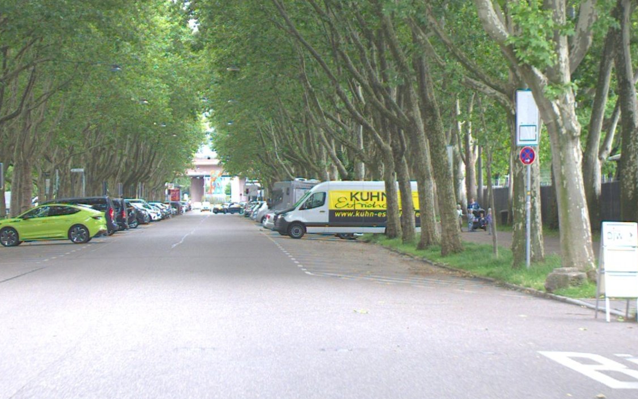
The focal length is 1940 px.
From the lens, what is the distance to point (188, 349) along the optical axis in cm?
2009

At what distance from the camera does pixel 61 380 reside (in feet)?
54.0

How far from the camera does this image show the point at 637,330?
25.2 metres

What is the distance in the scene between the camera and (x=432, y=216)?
246 feet

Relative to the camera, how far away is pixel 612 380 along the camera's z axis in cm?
1729

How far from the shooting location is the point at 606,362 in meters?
19.6

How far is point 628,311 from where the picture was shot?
2896 cm

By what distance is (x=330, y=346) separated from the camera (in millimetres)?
20544

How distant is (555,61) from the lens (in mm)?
38108
